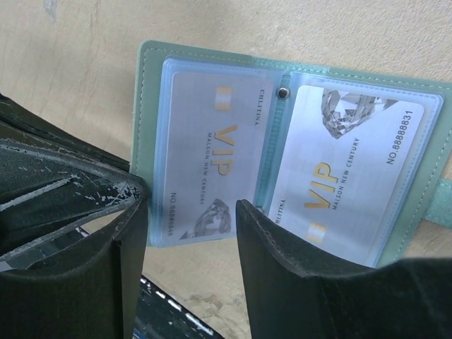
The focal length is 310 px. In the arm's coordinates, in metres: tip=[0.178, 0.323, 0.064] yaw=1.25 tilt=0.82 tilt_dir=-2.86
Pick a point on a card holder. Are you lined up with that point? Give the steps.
Card holder: at (443, 99)
Spot straight below the gripper: (198, 202)
Error right in the picture: about 0.096 m
Error up in the picture: about 0.051 m
Picture right, in the arm's axes = (cos(yaw), sin(yaw)) = (cos(1.25), sin(1.25)) = (0.315, 0.949)
Picture up, in the arm's axes = (-sin(yaw), cos(yaw)) = (-0.949, 0.315)
Move = error right * picture right + error up * picture up = 0.096 * (0.315, 0.949) + 0.051 * (-0.949, 0.315) = (-0.018, 0.107) m
Target = tip + move = (0.178, 0.323) + (-0.018, 0.107) = (0.160, 0.430) m
Distance to move = sqrt((-0.018)^2 + 0.107^2) = 0.109 m
Lined up (within 0.02 m)? 0.109 >= 0.02, so no
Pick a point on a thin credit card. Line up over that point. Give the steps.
Thin credit card: at (212, 148)
Spot straight below the gripper: (198, 202)
Error right in the picture: about 0.005 m
Error up in the picture: about 0.027 m
Picture right, in the arm's axes = (cos(yaw), sin(yaw)) = (cos(1.25), sin(1.25)) = (0.315, 0.949)
Picture up, in the arm's axes = (-sin(yaw), cos(yaw)) = (-0.949, 0.315)
Move = error right * picture right + error up * picture up = 0.005 * (0.315, 0.949) + 0.027 * (-0.949, 0.315) = (-0.024, 0.013) m
Target = tip + move = (0.178, 0.323) + (-0.024, 0.013) = (0.154, 0.336) m
Distance to move = sqrt((-0.024)^2 + 0.013^2) = 0.027 m
Already lined up (within 0.02 m)? 0.027 >= 0.02, so no
